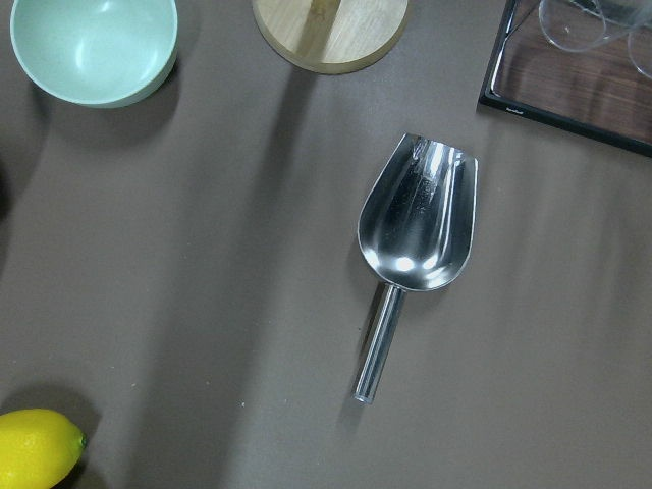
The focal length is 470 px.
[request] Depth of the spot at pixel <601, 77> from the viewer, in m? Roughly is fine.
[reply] 0.44 metres
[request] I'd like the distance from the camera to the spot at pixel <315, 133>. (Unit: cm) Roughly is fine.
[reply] 43 centimetres
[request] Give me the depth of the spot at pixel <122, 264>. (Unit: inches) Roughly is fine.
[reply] 17 inches
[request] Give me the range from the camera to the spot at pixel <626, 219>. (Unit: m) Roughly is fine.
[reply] 0.44 metres
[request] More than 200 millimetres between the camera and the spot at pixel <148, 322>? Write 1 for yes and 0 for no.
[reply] 1
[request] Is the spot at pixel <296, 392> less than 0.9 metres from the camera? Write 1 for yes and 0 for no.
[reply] 1
